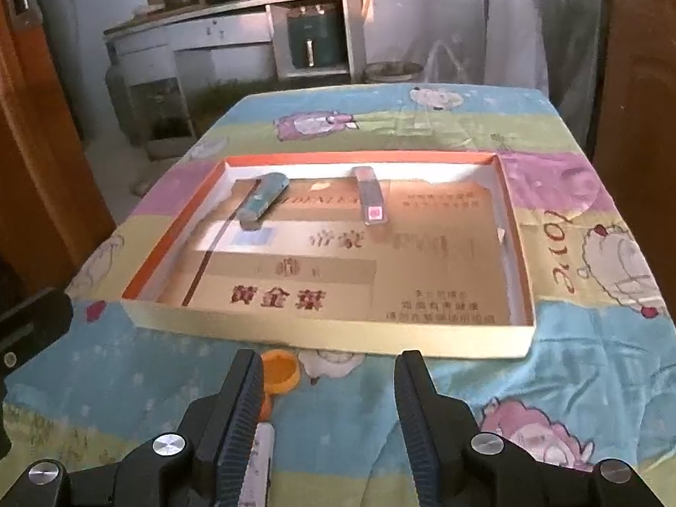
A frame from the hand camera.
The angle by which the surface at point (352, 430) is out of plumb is 90°.
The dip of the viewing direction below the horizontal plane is 39°.
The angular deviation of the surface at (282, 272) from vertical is 83°.
